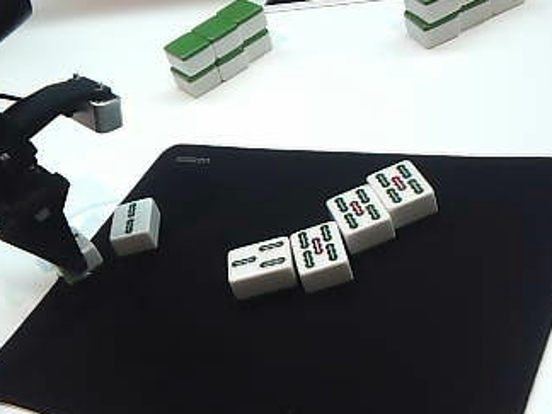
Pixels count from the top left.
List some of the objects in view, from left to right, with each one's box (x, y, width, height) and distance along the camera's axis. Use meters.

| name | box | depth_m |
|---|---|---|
| white mahjong tile | [109, 198, 51, 58] | 0.588 |
| green mahjong tile | [164, 32, 46, 29] | 0.745 |
| green mahjong tile | [193, 17, 46, 26] | 0.747 |
| white mahjong tile | [227, 237, 69, 63] | 0.507 |
| white mahjong tile | [325, 184, 70, 70] | 0.508 |
| white mahjong tile | [366, 160, 72, 68] | 0.520 |

